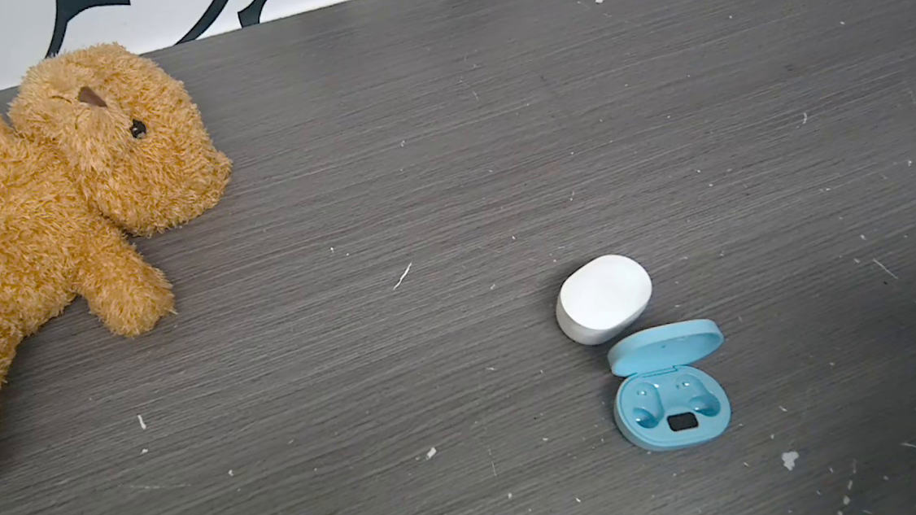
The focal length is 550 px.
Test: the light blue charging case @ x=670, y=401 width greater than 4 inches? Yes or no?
no
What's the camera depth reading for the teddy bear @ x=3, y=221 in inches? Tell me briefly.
It's roughly 13.1 inches from the lens.
